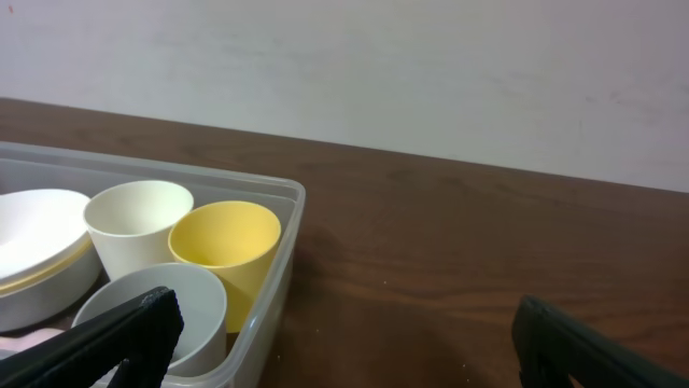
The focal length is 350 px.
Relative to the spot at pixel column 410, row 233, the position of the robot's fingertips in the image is lower.
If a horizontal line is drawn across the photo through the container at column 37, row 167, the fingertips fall below it.
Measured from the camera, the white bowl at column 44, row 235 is 0.28 m away.
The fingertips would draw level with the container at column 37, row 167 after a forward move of 0.21 m.
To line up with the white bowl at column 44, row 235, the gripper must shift left.
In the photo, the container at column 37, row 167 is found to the left of the gripper.
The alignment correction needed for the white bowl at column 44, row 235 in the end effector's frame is 0.24 m left and 0.07 m down.
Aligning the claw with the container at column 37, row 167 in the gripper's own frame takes 0.27 m left and 0.04 m down.
